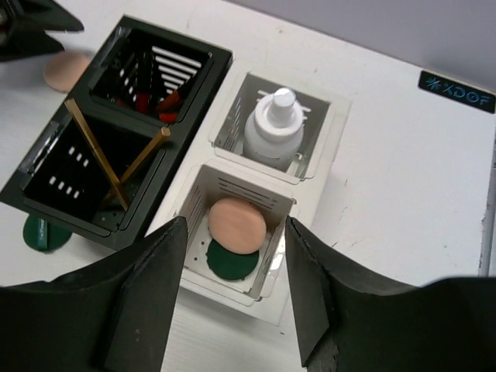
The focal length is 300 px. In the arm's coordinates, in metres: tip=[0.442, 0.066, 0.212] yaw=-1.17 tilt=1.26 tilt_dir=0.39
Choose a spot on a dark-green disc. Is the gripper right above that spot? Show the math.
Dark-green disc: at (228, 265)
Going straight down, the gripper lands at: (233, 266)
Error right in the image ≈ -0.005 m
Error up in the image ≈ 0.001 m
Image right, in the arm's axes = (cos(yaw), sin(yaw)) = (cos(-1.17), sin(-1.17)) = (0.390, -0.921)
Image up, in the arm's axes = (-sin(yaw), cos(yaw)) = (0.921, 0.390)
Move = error right × image right + error up × image up = -0.005 × (0.390, -0.921) + 0.001 × (0.921, 0.390) = (-0.001, 0.005) m
Target = tip + move = (0.442, 0.066) + (-0.001, 0.005) = (0.441, 0.071) m
Length of the move = √((-0.001)² + 0.005²) = 0.005 m
Lined up (within 0.02 m)? 0.005 < 0.02, so yes
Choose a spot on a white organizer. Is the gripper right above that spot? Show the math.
White organizer: at (214, 172)
Going straight down, the gripper lands at: (233, 266)
Error right in the image ≈ -0.018 m
Error up in the image ≈ 0.058 m
Image right, in the arm's axes = (cos(yaw), sin(yaw)) = (cos(-1.17), sin(-1.17)) = (0.390, -0.921)
Image up, in the arm's axes = (-sin(yaw), cos(yaw)) = (0.921, 0.390)
Move = error right × image right + error up × image up = -0.018 × (0.390, -0.921) + 0.058 × (0.921, 0.390) = (0.046, 0.039) m
Target = tip + move = (0.442, 0.066) + (0.046, 0.039) = (0.488, 0.105) m
Length of the move = √(0.046² + 0.039²) = 0.060 m
Lined up (within 0.02 m)? 0.060 ≥ 0.02, so no
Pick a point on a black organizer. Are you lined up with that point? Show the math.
Black organizer: at (59, 184)
Going straight down, the gripper lands at: (233, 266)
Error right in the image ≈ -0.146 m
Error up in the image ≈ 0.054 m
Image right, in the arm's axes = (cos(yaw), sin(yaw)) = (cos(-1.17), sin(-1.17)) = (0.390, -0.921)
Image up, in the arm's axes = (-sin(yaw), cos(yaw)) = (0.921, 0.390)
Move = error right × image right + error up × image up = -0.146 × (0.390, -0.921) + 0.054 × (0.921, 0.390) = (-0.007, 0.156) m
Target = tip + move = (0.442, 0.066) + (-0.007, 0.156) = (0.435, 0.222) m
Length of the move = √((-0.007)² + 0.156²) = 0.156 m
Lined up (within 0.02 m)? 0.156 ≥ 0.02, so no
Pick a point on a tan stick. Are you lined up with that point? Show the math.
Tan stick: at (71, 105)
Going straight down, the gripper lands at: (233, 266)
Error right in the image ≈ -0.127 m
Error up in the image ≈ 0.104 m
Image right, in the arm's axes = (cos(yaw), sin(yaw)) = (cos(-1.17), sin(-1.17)) = (0.390, -0.921)
Image up, in the arm's axes = (-sin(yaw), cos(yaw)) = (0.921, 0.390)
Move = error right × image right + error up × image up = -0.127 × (0.390, -0.921) + 0.104 × (0.921, 0.390) = (0.046, 0.158) m
Target = tip + move = (0.442, 0.066) + (0.046, 0.158) = (0.488, 0.224) m
Length of the move = √(0.046² + 0.158²) = 0.165 m
Lined up (within 0.02 m)? 0.165 ≥ 0.02, so no
